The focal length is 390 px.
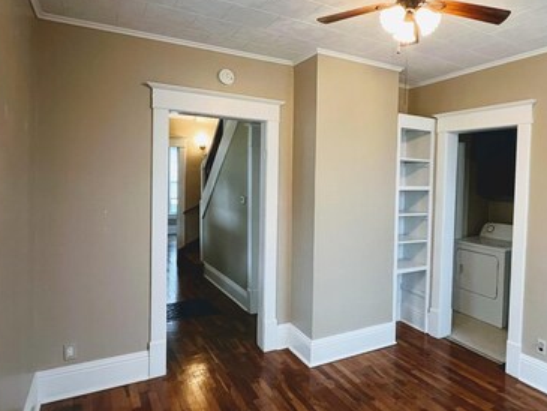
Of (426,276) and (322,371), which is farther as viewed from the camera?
(426,276)

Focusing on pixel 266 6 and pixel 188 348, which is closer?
pixel 266 6

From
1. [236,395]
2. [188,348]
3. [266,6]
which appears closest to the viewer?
[266,6]

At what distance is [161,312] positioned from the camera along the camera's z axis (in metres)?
3.24

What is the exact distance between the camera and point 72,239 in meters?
2.99

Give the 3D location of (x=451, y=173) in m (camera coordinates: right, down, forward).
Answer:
(1.77, -0.32, 3.59)

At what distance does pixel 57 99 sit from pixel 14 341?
1.56 m

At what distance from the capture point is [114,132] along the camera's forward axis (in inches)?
120

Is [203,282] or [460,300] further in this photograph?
[203,282]

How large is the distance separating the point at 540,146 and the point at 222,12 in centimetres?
249

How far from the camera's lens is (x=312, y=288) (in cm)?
327

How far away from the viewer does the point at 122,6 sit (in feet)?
8.53

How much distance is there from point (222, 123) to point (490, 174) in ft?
11.7

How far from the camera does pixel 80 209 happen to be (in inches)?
118

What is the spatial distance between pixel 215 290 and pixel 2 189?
381 cm

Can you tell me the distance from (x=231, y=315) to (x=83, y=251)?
1.95 m

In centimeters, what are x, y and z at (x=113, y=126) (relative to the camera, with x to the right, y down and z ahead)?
(-111, -57, 304)

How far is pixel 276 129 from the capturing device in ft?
11.4

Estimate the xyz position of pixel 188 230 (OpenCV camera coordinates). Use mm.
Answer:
(-1622, 482, 8280)

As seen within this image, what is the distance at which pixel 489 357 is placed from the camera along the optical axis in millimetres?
3232

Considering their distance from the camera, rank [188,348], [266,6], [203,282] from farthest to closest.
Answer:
[203,282], [188,348], [266,6]

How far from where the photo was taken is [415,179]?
390 centimetres

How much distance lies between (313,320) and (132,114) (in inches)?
84.0
